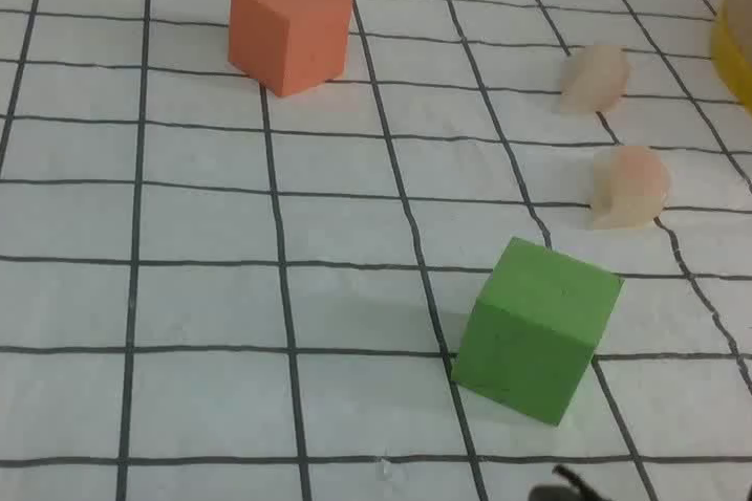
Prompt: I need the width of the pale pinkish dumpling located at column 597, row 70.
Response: 2.7 centimeters

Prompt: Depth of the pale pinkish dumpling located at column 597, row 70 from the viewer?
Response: 41.8 centimeters

